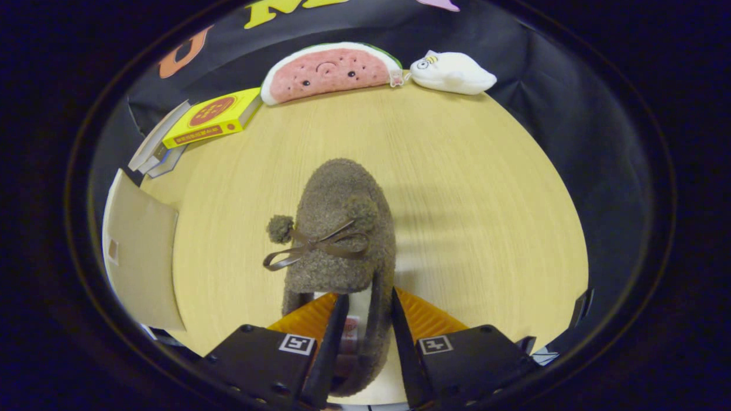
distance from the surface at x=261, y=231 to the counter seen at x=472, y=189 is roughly 25.5 centimeters
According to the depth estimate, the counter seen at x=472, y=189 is 20.1 centimeters from the camera.
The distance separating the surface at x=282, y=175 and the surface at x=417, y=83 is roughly 38.4 centimeters.
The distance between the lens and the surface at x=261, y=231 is 19.1 centimeters.
